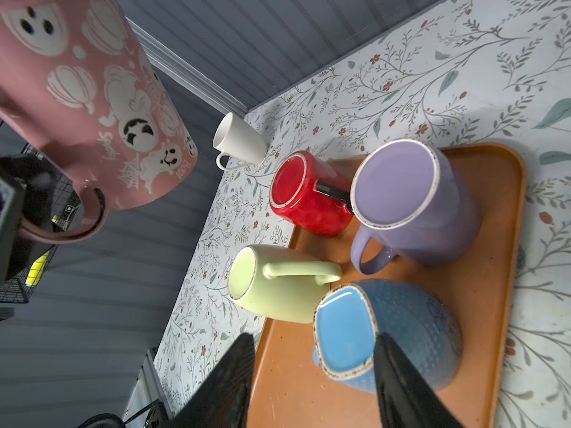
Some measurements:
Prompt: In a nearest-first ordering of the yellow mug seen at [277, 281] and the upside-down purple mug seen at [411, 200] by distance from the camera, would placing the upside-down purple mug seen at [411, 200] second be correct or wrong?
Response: wrong

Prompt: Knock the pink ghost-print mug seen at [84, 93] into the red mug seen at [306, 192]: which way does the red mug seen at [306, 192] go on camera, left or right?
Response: right

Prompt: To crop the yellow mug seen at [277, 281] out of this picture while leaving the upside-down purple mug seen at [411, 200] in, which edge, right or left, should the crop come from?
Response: left

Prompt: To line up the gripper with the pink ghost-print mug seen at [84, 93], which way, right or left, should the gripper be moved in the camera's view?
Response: left

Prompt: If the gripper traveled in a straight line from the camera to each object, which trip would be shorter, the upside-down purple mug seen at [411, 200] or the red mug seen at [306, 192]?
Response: the upside-down purple mug

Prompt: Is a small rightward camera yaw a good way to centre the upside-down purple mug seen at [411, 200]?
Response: yes

